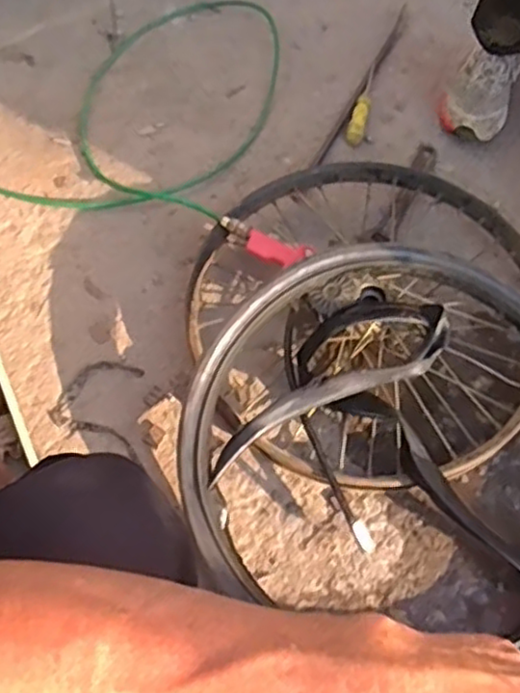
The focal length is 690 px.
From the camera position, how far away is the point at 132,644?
286 millimetres

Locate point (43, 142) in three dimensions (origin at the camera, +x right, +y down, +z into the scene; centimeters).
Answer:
(-38.1, -36.0, 125.2)

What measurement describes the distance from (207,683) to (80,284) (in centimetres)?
87.2

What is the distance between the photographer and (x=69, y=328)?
3.419 feet

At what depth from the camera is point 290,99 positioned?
1308 millimetres

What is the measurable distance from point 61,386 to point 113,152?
46.6 centimetres

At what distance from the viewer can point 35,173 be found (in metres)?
1.215

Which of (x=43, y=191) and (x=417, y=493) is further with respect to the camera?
(x=43, y=191)

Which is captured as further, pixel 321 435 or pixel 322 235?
pixel 322 235

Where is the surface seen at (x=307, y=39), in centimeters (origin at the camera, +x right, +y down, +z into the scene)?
(9.7, -62.1, 142.3)

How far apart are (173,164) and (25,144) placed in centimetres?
26.8

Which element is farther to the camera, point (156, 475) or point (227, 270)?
point (227, 270)

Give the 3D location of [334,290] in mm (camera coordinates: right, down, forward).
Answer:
(102, -76, 944)

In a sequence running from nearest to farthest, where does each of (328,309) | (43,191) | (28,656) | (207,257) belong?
1. (28,656)
2. (328,309)
3. (207,257)
4. (43,191)

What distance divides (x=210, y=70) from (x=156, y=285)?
51.2 centimetres

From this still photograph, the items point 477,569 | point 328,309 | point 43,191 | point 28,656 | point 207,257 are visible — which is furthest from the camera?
point 43,191

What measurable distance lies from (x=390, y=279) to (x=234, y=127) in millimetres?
468

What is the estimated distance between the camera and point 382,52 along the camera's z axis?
1386 millimetres

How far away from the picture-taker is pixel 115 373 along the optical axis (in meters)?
0.997

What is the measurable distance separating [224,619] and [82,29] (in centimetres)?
140.5

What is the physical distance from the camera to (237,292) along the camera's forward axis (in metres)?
1.075

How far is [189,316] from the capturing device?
3.235ft

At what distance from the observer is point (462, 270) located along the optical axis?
0.948m
